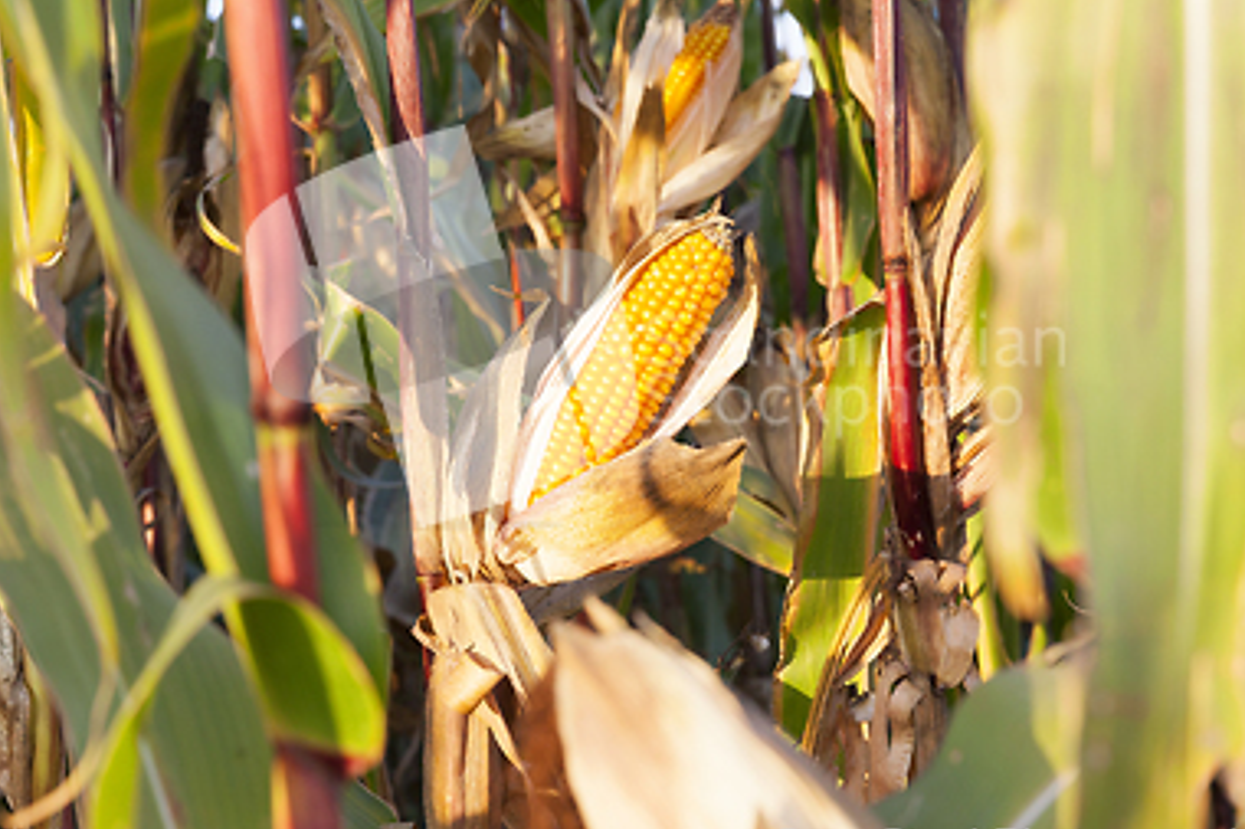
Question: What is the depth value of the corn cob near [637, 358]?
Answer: 596 mm.

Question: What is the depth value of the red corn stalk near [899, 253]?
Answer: 599 mm.

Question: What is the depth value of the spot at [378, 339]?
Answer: 631 mm.

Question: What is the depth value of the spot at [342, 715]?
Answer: 337 mm.

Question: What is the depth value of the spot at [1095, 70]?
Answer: 298 mm.

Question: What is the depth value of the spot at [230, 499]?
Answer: 344 mm.

